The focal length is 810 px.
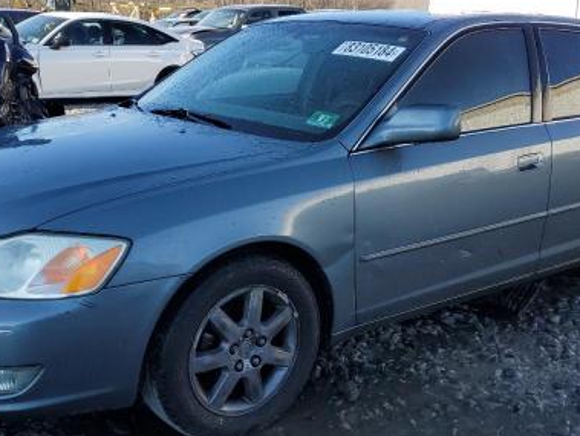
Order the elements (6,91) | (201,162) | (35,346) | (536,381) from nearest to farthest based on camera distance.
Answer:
1. (35,346)
2. (201,162)
3. (536,381)
4. (6,91)

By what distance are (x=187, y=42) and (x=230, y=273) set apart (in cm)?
1096

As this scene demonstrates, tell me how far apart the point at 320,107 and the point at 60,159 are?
1081mm

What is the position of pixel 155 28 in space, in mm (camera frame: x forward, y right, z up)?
(12727, -2115, 2982)

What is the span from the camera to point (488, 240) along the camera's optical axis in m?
3.60

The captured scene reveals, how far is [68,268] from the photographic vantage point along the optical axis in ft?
8.23

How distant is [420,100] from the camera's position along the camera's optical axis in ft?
11.1

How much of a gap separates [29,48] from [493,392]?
9306mm

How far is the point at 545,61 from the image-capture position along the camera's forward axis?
3937 mm

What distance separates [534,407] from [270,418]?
3.67 ft

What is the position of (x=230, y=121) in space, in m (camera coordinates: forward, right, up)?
(3.46, -0.26, 0.41)

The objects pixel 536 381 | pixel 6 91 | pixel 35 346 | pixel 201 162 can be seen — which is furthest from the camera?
pixel 6 91

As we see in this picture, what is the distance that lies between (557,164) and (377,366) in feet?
4.26

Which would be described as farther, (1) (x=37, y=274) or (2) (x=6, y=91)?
(2) (x=6, y=91)

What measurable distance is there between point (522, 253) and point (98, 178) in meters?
2.06

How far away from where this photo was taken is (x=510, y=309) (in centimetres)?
428

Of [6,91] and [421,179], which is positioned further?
[6,91]

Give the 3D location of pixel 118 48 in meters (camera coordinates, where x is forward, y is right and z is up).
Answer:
(11.95, -2.53, 2.51)

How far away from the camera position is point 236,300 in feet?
9.36

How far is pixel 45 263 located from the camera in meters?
2.50

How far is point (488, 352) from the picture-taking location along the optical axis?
3.80m

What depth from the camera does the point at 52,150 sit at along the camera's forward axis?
3127mm

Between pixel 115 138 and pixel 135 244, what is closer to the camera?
pixel 135 244
